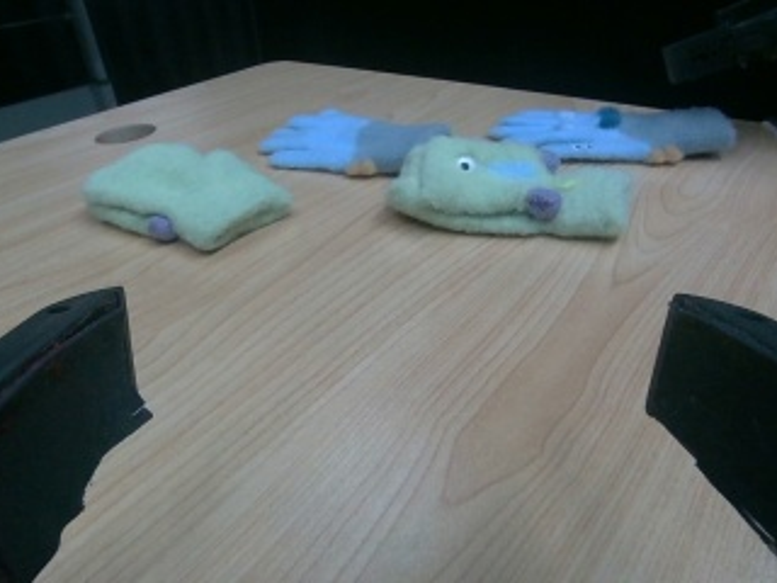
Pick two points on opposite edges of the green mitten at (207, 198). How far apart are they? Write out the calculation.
True span ~ 11.2 cm
Endpoints: (94, 174), (286, 216)
Apparent span = sqrt((286 - 94)**2 + (216 - 174)**2) = 197 px
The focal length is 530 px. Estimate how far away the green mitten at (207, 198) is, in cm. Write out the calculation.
Distance from the camera = focal length * true span / apparent span = 530 * 11.2 / 197 = 30.1 cm
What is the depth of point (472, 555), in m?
0.131
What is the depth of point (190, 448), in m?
0.165
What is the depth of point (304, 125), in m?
0.385
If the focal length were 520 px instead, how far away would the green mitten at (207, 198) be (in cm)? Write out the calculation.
Distance from the camera = focal length * true span / apparent span = 520 * 11.2 / 197 = 29.6 cm
